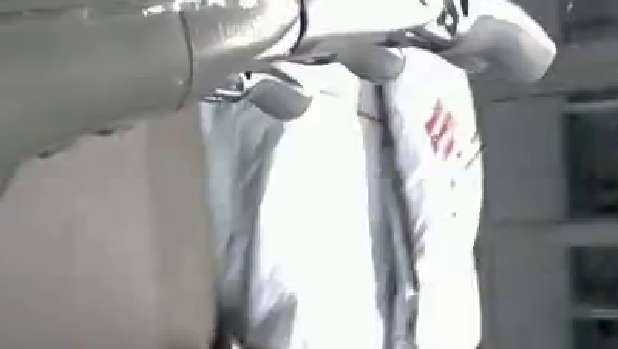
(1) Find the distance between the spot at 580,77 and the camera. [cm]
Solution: 206.0 centimetres
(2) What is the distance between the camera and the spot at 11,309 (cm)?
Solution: 28.4 centimetres
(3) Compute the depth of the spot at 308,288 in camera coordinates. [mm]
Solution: 397 millimetres
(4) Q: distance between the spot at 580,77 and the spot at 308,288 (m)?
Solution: 1.916 metres
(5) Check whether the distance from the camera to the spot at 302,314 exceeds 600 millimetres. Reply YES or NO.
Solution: NO
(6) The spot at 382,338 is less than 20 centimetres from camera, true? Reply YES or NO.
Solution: NO
